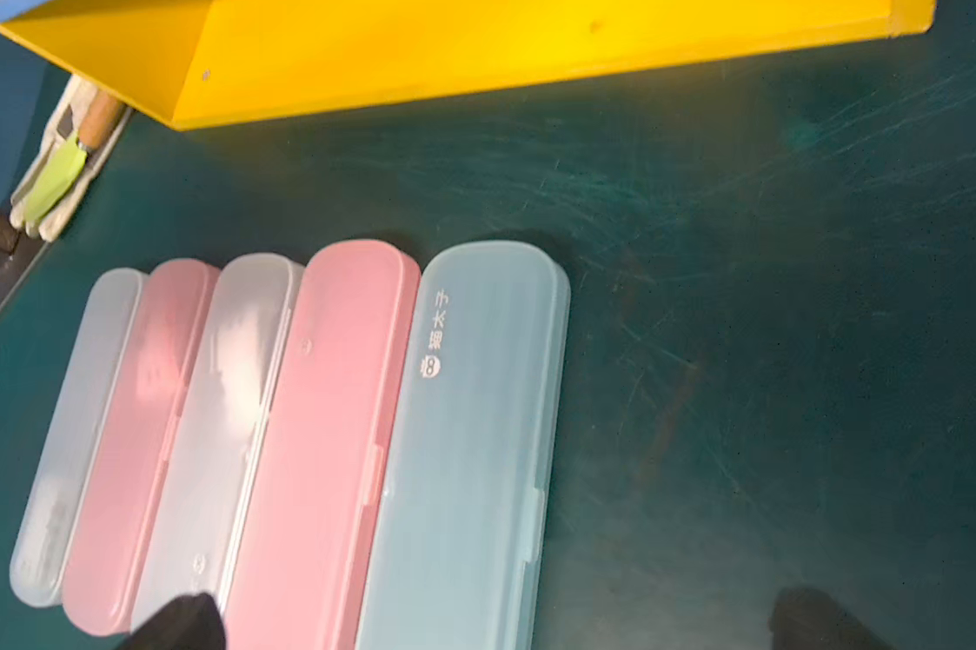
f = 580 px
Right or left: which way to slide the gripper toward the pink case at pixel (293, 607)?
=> Left.
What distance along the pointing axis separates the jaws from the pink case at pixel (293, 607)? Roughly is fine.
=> Around 12 cm.
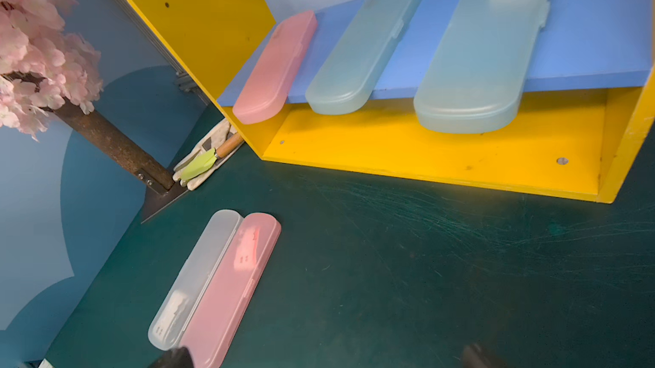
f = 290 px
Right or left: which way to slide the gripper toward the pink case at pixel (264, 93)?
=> Left.
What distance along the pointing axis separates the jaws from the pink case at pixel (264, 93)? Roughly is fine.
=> Around 33 cm.
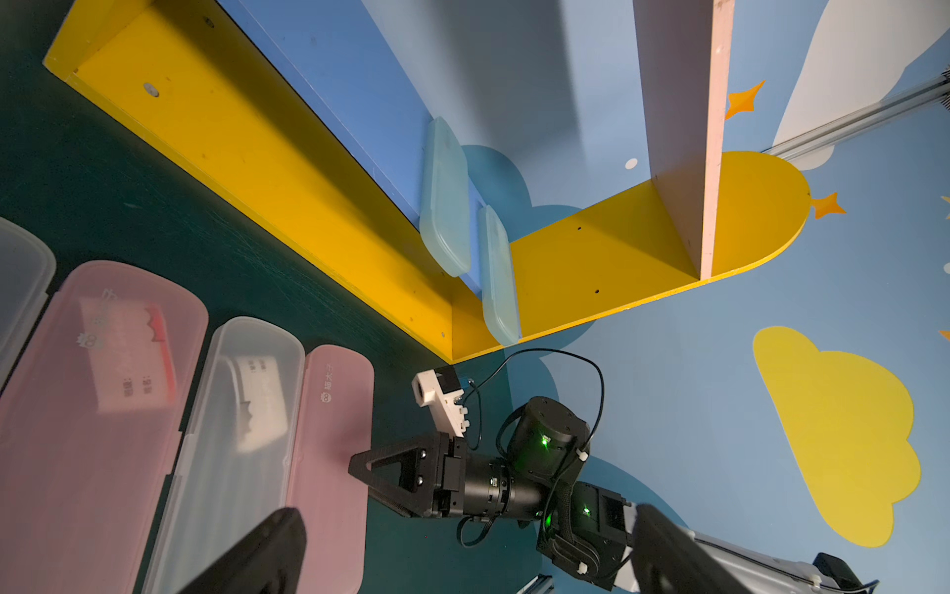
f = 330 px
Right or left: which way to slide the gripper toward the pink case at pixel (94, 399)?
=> Left.
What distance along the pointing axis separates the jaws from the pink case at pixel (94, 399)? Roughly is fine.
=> Around 9 cm.
